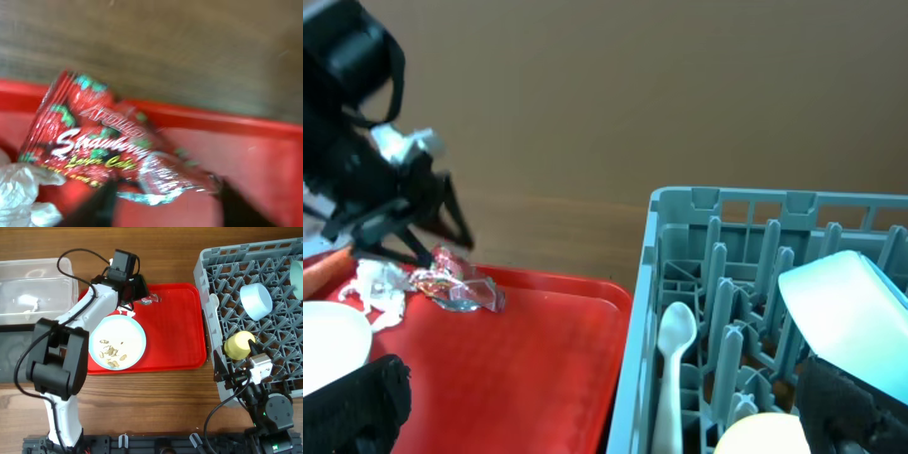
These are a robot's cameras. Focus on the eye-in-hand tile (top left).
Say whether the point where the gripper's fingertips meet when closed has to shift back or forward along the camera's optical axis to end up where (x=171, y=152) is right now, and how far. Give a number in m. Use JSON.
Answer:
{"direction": "forward", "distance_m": 0.021}

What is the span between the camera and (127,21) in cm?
13.5

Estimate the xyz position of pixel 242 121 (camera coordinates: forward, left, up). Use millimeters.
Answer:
(152, -69, -6)

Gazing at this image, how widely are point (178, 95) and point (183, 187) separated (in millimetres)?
68

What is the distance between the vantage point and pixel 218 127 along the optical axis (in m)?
0.155

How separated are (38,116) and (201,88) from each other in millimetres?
110

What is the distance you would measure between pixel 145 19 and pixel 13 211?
12.9 cm

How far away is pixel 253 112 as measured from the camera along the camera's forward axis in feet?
0.584

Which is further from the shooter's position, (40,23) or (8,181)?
(40,23)

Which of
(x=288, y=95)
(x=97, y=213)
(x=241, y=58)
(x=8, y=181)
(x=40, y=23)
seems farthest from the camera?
(x=288, y=95)

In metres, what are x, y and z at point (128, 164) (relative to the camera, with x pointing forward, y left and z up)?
(0.112, 0.012, -0.028)

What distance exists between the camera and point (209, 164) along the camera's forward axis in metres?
0.161

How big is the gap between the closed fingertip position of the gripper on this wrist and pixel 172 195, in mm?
18

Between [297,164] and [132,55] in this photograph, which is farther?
[297,164]

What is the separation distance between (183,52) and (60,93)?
89 mm

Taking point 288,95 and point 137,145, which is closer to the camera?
point 137,145

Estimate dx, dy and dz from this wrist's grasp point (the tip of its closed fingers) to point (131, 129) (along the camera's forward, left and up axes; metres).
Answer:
(0.016, 0.017, 0.025)

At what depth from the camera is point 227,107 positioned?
0.547 feet

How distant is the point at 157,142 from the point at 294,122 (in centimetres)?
16.7

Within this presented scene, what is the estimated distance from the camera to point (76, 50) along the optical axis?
0.125 metres

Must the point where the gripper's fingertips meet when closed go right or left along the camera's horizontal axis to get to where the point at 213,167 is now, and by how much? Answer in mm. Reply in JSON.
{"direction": "right", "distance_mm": 43}

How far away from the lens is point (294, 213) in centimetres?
20.1

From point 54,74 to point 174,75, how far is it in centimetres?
7.7

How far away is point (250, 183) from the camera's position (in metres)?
0.178

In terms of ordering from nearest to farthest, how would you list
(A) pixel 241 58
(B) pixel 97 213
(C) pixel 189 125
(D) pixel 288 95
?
(B) pixel 97 213
(C) pixel 189 125
(A) pixel 241 58
(D) pixel 288 95

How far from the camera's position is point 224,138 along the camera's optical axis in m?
0.164

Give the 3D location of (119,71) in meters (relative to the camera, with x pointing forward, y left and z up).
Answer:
(0.135, 0.020, 0.027)
